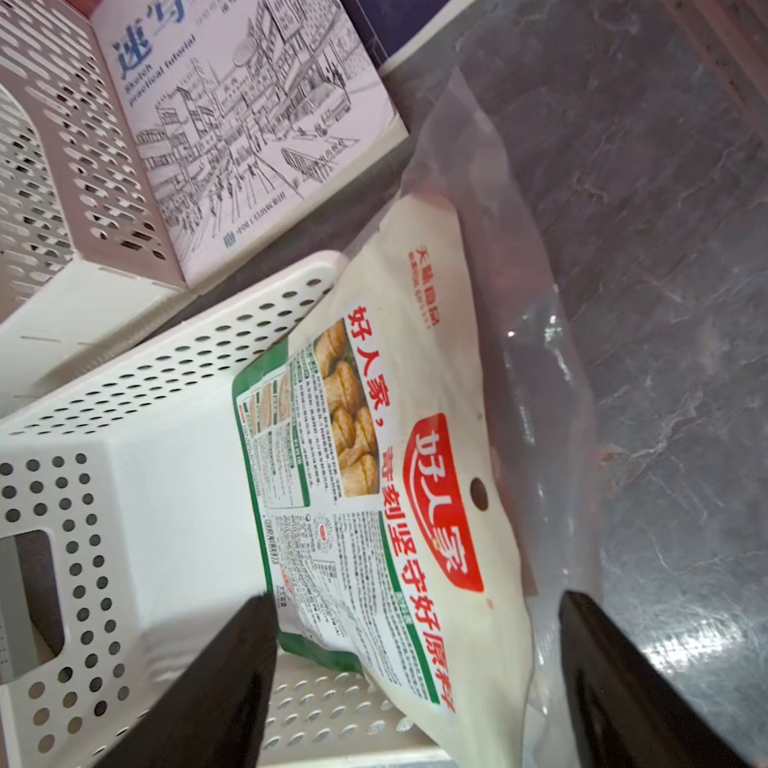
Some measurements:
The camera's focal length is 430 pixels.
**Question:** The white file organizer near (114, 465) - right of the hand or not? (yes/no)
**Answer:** no

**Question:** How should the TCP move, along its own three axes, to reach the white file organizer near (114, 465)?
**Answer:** left: 24.3 cm, down: 12.8 cm, forward: 21.7 cm

